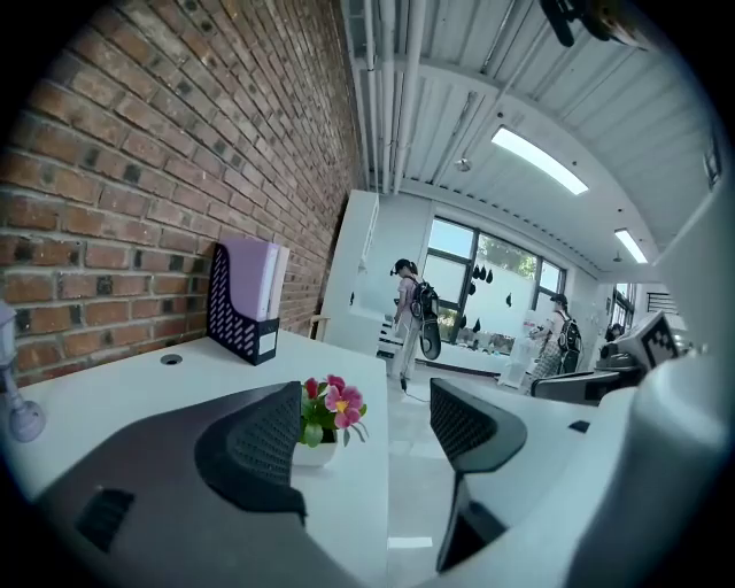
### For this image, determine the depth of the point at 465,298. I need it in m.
2.828 metres

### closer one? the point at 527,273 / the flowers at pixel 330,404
the flowers at pixel 330,404

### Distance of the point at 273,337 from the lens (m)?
0.466 metres

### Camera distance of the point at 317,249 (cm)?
130.7 centimetres

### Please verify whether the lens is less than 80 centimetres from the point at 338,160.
no

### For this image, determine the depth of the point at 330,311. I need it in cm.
156.9 centimetres

